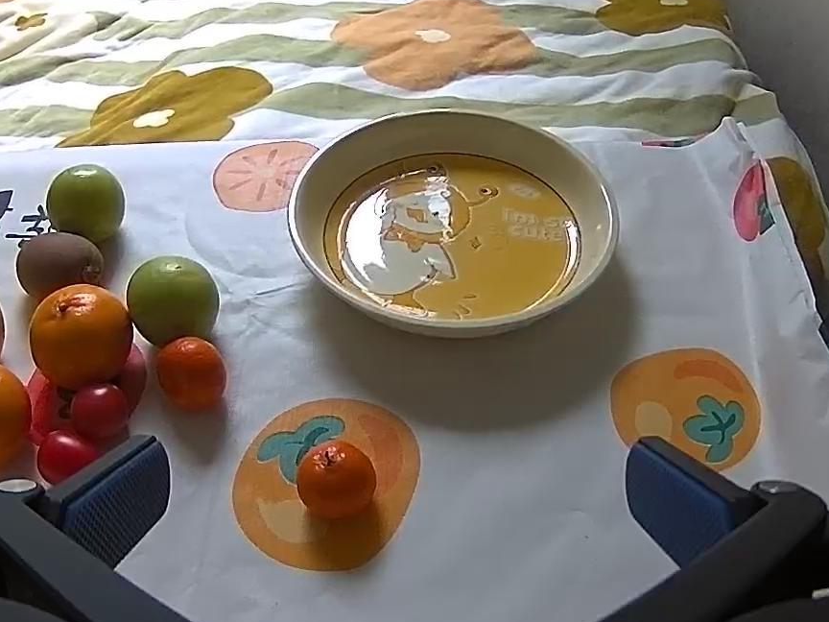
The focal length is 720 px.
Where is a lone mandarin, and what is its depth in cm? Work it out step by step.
Location: (337, 478)
Edges: (298, 493), (374, 467)
Apparent size = √((374 − 298)² + (493 − 467)²) = 80 px
Physical size ≈ 3.8 cm
Depth = focal length × physical size ÷ apparent size = 720 × 3.8 ÷ 80 = 34.2 cm
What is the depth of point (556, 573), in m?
0.31
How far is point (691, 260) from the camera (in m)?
0.44
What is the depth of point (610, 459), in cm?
34.8
